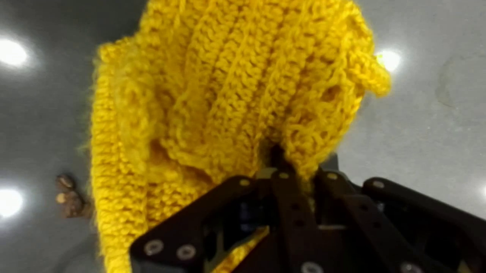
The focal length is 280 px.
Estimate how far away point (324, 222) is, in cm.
12.6
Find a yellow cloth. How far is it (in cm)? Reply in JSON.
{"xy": [238, 75], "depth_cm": 14.5}
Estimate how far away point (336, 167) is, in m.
0.19
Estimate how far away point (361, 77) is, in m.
0.14
